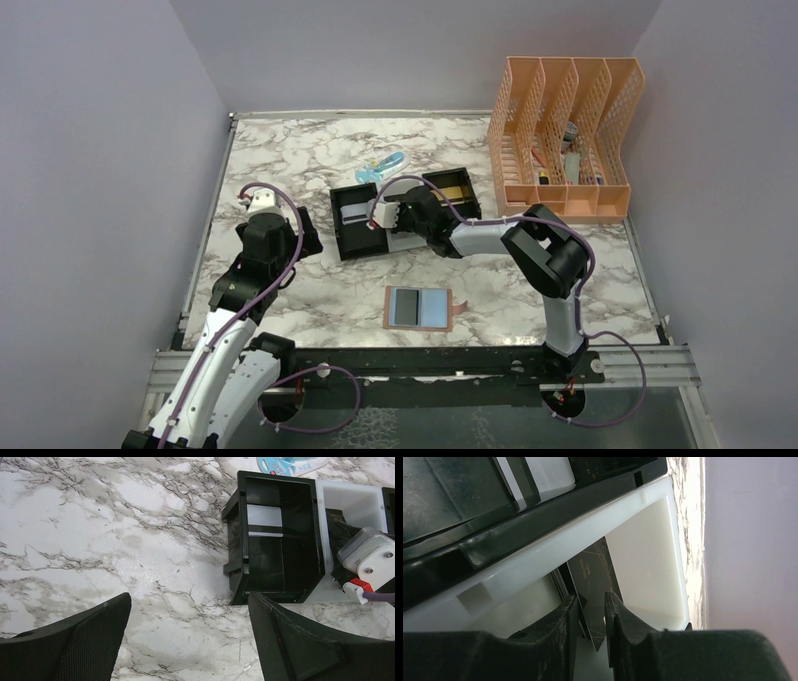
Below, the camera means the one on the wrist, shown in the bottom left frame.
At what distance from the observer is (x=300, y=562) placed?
300 millimetres

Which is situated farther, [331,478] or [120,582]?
[331,478]

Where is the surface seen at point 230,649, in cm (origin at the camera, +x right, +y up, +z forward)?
(4.8, -12.0, 31.1)

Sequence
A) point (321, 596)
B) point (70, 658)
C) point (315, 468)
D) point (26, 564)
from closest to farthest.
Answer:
point (70, 658), point (26, 564), point (321, 596), point (315, 468)

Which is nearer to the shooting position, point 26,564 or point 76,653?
point 76,653

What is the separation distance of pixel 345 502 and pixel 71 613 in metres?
0.46

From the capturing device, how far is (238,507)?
268mm

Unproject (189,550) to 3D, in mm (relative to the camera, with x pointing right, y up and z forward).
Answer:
(-16, 32, 319)

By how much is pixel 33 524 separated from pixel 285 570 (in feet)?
1.26

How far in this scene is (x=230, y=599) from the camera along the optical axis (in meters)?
0.32

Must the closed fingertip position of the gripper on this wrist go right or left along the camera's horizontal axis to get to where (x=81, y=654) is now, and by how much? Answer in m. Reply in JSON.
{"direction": "left", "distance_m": 0.043}

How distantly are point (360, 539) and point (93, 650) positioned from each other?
10.81 inches

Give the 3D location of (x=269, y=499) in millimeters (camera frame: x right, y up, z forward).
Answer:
(114, 118, 328)

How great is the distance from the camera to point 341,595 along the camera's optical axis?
0.32 meters

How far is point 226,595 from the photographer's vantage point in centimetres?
32.2

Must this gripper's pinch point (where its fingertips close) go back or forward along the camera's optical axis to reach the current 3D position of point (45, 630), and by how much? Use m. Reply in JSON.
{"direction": "back", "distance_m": 0.070}

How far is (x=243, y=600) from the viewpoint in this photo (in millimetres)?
289

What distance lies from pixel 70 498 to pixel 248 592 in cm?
29.3

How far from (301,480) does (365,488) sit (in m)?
0.11

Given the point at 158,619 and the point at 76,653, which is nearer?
the point at 76,653

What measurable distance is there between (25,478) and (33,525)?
0.07 m

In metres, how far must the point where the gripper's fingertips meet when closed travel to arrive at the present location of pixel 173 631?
0.17

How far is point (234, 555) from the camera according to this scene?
0.29m

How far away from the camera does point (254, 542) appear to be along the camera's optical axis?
340 millimetres

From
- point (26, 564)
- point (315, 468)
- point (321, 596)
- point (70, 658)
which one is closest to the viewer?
point (70, 658)

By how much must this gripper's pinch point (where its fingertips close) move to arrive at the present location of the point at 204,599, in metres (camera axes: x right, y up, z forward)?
(0.015, -0.025, 0.164)

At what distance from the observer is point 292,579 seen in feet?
1.04
